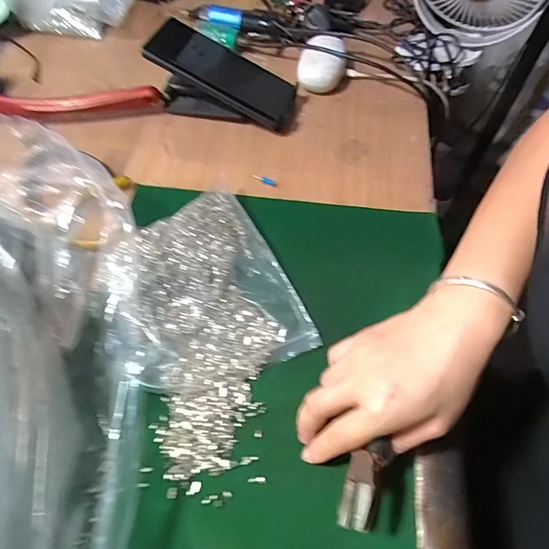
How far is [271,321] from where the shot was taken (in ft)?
1.147

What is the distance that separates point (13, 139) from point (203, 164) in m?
0.218

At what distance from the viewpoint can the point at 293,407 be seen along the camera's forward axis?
0.318 meters

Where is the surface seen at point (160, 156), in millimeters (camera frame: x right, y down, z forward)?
(-128, -132, 466)

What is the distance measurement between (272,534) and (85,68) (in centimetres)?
57.8

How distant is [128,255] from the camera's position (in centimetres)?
35.0

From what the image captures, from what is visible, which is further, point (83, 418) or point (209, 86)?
point (209, 86)

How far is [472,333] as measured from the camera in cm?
24.5

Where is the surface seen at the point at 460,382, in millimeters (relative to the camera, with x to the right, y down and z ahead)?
(108, 63, 242)

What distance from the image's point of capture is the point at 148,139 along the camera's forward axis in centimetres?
47.9

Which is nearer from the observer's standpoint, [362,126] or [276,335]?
[276,335]

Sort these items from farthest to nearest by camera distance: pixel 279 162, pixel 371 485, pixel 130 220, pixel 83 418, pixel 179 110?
pixel 179 110 → pixel 279 162 → pixel 130 220 → pixel 83 418 → pixel 371 485

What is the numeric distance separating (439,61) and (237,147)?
0.296 meters

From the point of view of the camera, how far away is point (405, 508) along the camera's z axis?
284mm

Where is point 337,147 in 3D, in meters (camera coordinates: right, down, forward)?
(0.071, -0.143, 0.469)

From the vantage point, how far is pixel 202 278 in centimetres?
35.8

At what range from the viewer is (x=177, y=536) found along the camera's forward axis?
27.6cm

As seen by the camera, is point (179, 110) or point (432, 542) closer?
point (432, 542)

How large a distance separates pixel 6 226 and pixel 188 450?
23.3cm

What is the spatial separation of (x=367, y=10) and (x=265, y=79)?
251 millimetres

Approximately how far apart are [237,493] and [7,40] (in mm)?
679

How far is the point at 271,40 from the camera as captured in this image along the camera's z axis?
1.818 feet

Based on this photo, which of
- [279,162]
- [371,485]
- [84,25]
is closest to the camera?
[371,485]
